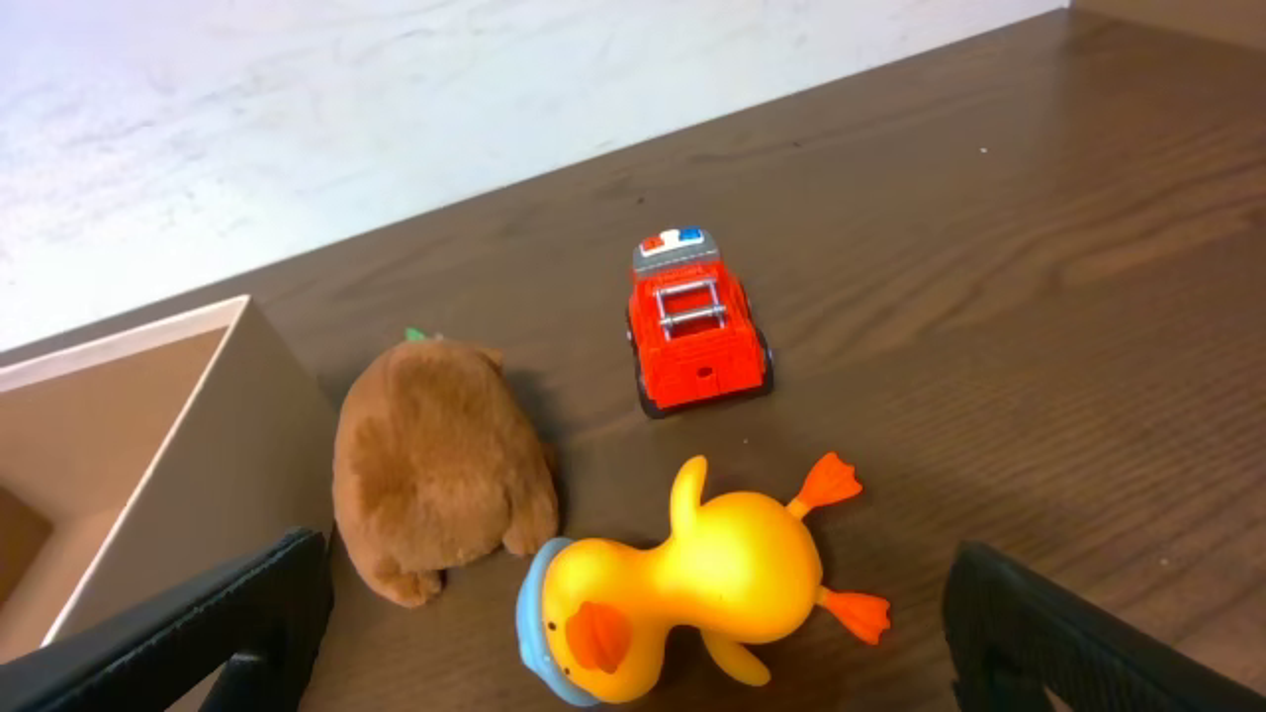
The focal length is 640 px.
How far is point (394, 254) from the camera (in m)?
0.530
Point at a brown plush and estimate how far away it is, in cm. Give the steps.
Position in the image: (442, 461)
Edge pixels: (379, 356), (473, 558)
Size in the image = sqrt((473 - 379)**2 + (558 - 356)**2) = 223 px
Actual size ~ 9.1 cm
Distance from the camera = focal length * actual size / size in the image = 640 * 9.1 / 223 = 26.1 cm
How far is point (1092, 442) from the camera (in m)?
0.251
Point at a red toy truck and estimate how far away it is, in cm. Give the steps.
Position in the image: (701, 349)
Edge pixels: (671, 229), (710, 399)
Size in the image = sqrt((710 - 671)**2 + (399 - 229)**2) = 174 px
Actual size ~ 8.3 cm
Distance from the camera = focal length * actual size / size in the image = 640 * 8.3 / 174 = 30.5 cm
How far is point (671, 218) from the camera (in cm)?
46.4
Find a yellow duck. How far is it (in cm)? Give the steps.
Position in the image: (726, 580)
Edge pixels: (519, 596), (820, 560)
Size in the image = sqrt((820 - 519)**2 + (596 - 560)**2) = 303 px
Actual size ~ 9.9 cm
Distance from the camera = focal length * actual size / size in the image = 640 * 9.9 / 303 = 20.9 cm
